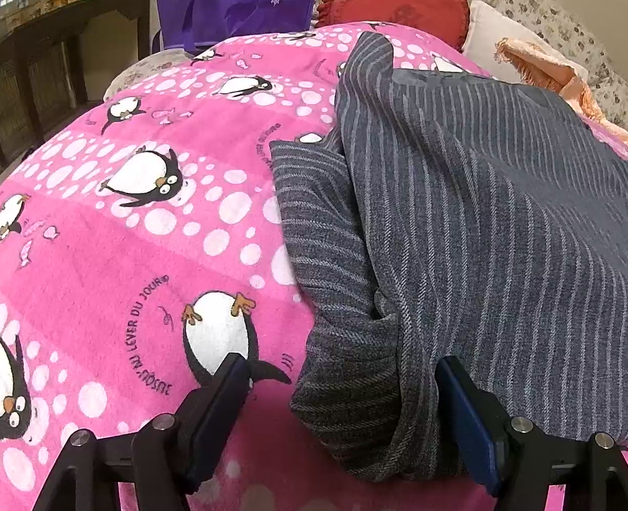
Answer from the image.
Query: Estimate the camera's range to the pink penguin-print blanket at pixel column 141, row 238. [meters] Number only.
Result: 0.139
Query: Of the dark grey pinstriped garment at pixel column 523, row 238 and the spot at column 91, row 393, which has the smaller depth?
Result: spot at column 91, row 393
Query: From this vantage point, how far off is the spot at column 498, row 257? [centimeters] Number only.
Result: 11.6
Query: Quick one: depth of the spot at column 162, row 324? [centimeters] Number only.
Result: 11.4
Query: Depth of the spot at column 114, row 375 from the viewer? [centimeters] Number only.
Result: 9.7
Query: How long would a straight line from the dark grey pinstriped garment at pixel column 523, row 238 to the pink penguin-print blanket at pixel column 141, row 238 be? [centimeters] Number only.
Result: 17.7
